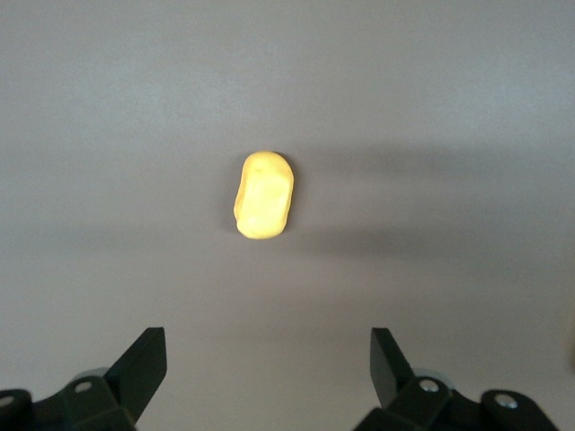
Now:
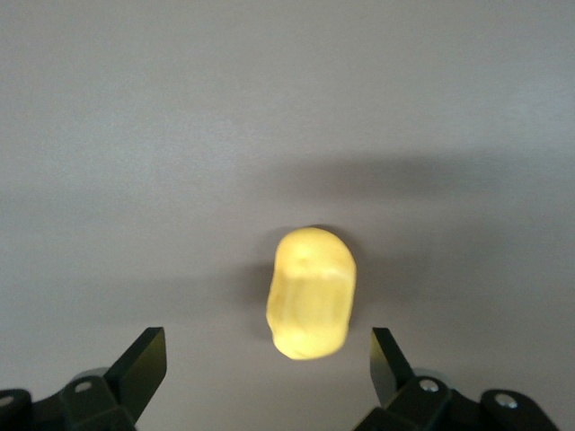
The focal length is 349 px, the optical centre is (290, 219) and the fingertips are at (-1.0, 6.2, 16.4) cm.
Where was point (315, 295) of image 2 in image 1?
[264, 193]
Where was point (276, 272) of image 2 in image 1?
[241, 178]
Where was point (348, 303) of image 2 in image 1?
[287, 201]
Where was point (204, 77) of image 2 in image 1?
[201, 41]
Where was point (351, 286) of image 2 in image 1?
[289, 189]
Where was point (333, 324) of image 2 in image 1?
[277, 214]
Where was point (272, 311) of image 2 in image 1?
[238, 204]
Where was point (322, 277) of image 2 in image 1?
[269, 181]
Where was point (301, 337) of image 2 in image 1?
[255, 221]
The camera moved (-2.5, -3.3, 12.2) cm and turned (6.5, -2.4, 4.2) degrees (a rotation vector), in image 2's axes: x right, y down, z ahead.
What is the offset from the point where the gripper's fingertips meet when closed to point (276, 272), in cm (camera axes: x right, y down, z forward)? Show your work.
Same point in image 1: (241, 178)
Lens distortion: small
Corrected for the turn = (241, 178) rotated by (-6.5, 2.4, -4.2) degrees = (255, 221)
Disparity in y = 221 - 272 = -51 px
Pixels from centre = 221 - 219 = 2 px
Depth = (focal length * move down - pixels from centre * move ahead) / disparity = (349 * (-3.3) - 2 * 12.2) / (-51) = (-1151.7 - 24.4) / (-51) = -1176.1 / (-51) = 23.1 cm
Right of the camera = (x - centre x) * depth / focal length = (276 - 290) * 23.1 / 349 = -0.9 cm
Down from the camera = (y - centre y) * depth / focal length = (272 - 219) * 23.1 / 349 = 3.5 cm
Offset = (right, down, depth) - fingertips = (-0.9, 3.5, 23.1) - (-1.0, 6.2, 16.4) = (0.1, -2.7, 6.7) cm
Between the fingers? no
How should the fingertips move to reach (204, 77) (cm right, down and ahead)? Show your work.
Same point in image 1: (201, 41)
Lens distortion: small, but the shift is too small to rely on once the turn is undone
Estimated depth: about 24.6 cm
Right of the camera = (x - centre x) * depth / focal length = (204 - 290) * 24.6 / 349 = -6.1 cm
Down from the camera = (y - centre y) * depth / focal length = (77 - 219) * 24.6 / 349 = -10.0 cm
Offset = (right, down, depth) - fingertips = (-6.1, -10.0, 24.6) - (-1.0, 6.2, 16.4) = (-5.1, -16.2, 8.2) cm
Between the fingers? no
